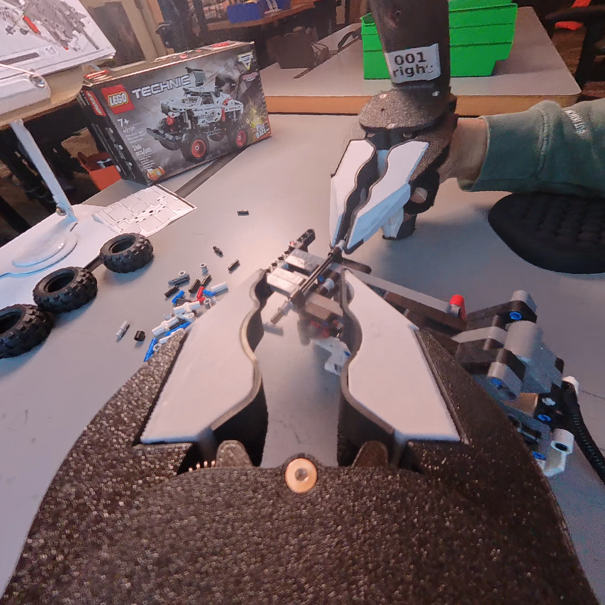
Prompt: Checking: how far is the spot at [52, 378] from my camera right now? I need it in mm. Number only.
Response: 248

Prompt: Checking: how far is the chassis at [494, 347] from my camera right now? I need it in mm. Number only.
Response: 122

Prompt: Checking: how far is the printed toy box at [175, 113] from my camera right now? I need it in mm. Number only.
Response: 443

Prompt: Checking: how far is the white stand at [43, 161] from my camera right now? I need it in mm. Number only.
Response: 347

Prompt: Checking: how far is the axle at [316, 272] from my camera right now? I need it in mm. Number only.
Response: 174

